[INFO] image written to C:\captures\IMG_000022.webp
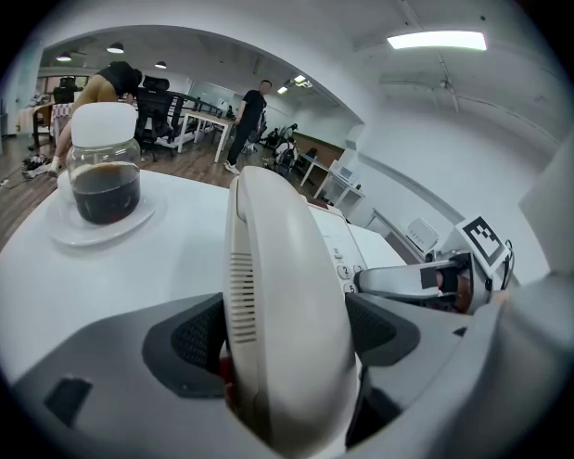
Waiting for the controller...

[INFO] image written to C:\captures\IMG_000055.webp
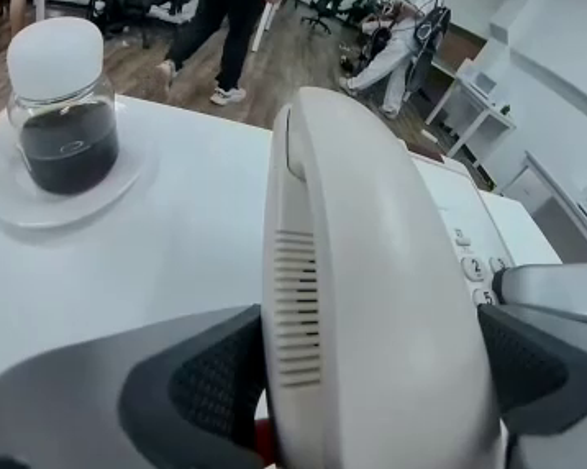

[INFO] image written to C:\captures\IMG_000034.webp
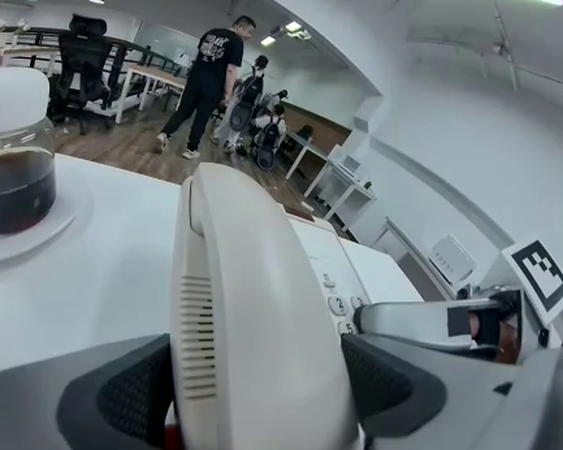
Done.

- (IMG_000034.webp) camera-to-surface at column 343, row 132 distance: 3.60 m
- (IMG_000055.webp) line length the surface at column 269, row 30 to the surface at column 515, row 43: 3.14 m
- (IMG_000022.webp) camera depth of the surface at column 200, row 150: 2.30 m
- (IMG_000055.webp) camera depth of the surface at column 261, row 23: 1.90 m
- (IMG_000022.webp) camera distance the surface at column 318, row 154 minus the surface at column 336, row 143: 0.64 m
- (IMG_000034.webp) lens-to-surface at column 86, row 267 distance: 0.10 m
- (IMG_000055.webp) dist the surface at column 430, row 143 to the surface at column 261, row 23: 2.14 m
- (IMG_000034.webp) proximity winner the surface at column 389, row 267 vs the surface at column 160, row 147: the surface at column 389, row 267
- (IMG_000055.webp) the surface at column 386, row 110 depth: 2.23 m
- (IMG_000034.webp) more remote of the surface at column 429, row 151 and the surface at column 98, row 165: the surface at column 429, row 151
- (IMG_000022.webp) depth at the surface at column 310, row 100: 4.51 m
